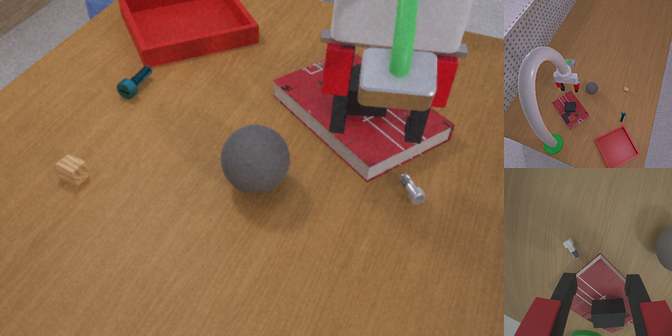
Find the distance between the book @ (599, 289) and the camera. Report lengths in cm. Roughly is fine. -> approximately 17 centimetres
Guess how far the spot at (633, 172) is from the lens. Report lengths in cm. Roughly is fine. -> approximately 12 centimetres
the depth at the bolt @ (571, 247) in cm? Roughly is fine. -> approximately 16 centimetres
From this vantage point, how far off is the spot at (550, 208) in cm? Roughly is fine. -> approximately 16 centimetres
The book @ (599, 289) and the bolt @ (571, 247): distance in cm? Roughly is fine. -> approximately 8 centimetres
